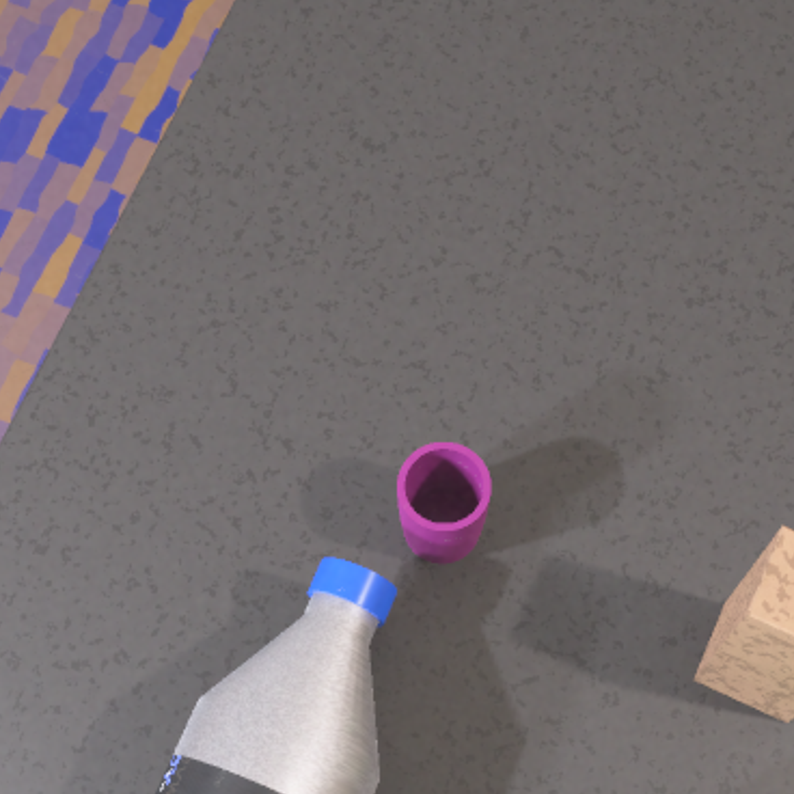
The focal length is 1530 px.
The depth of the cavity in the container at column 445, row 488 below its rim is 1.8 inches.
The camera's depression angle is 68 degrees.
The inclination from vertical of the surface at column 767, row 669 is 0 degrees.
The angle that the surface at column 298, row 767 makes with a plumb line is 71 degrees.
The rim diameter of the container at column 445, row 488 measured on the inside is 1.1 inches.
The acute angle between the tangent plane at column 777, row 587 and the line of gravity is 90 degrees.
